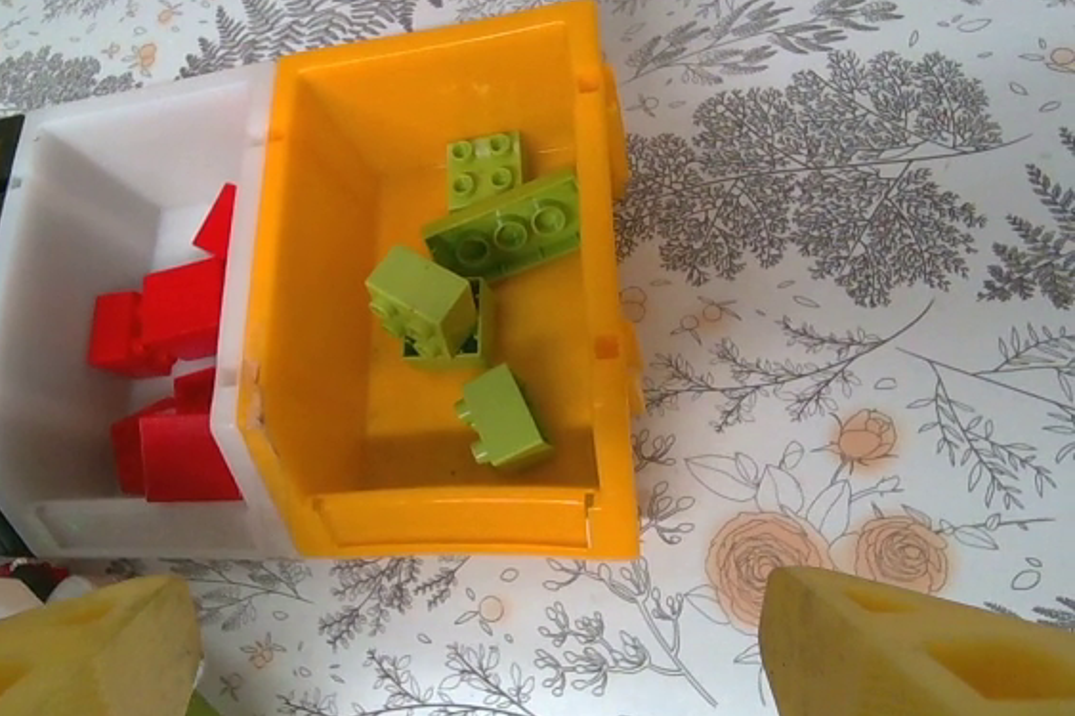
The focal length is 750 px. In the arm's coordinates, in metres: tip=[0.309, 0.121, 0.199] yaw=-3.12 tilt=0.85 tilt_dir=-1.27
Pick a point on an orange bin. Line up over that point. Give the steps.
Orange bin: at (356, 436)
Spot straight below the gripper: (636, 605)
Offset right in the picture ≈ -0.101 m
Offset up in the picture ≈ 0.065 m
Picture right, in the arm's axes = (cos(yaw), sin(yaw)) = (cos(-3.12), sin(-3.12)) = (-1.000, -0.022)
Picture up, in the arm's axes = (-sin(yaw), cos(yaw)) = (0.022, -1.000)
Move = offset right · picture right + offset up · picture up = -0.101 · (-1.000, -0.022) + 0.065 · (0.022, -1.000) = (0.102, -0.063) m
Goal = tip + move = (0.309, 0.121) + (0.102, -0.063) = (0.411, 0.058) m
Distance to move = √(0.102² + (-0.063)²) = 0.120 m
Lined up to begin with (within 0.02 m)? 0.120 ≥ 0.02, so no
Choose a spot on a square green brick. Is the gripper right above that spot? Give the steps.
Square green brick: at (422, 304)
Spot straight below the gripper: (636, 605)
Offset right in the picture ≈ -0.055 m
Offset up in the picture ≈ 0.097 m
Picture right, in the arm's axes = (cos(yaw), sin(yaw)) = (cos(-3.12), sin(-3.12)) = (-1.000, -0.022)
Picture up, in the arm's axes = (-sin(yaw), cos(yaw)) = (0.022, -1.000)
Move = offset right · picture right + offset up · picture up = -0.055 · (-1.000, -0.022) + 0.097 · (0.022, -1.000) = (0.057, -0.096) m
Goal = tip + move = (0.309, 0.121) + (0.057, -0.096) = (0.366, 0.025) m
Distance to move = √(0.057² + (-0.096)²) = 0.112 m
Lined up (within 0.02 m)? 0.112 ≥ 0.02, so no
